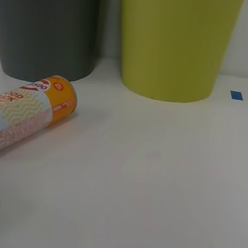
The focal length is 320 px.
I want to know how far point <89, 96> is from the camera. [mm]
493 mm

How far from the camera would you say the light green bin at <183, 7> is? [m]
0.424 m

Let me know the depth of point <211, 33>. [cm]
44.9 cm

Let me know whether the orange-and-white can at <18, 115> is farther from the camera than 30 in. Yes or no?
No

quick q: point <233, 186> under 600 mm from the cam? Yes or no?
Yes

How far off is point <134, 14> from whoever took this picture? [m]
0.460 m

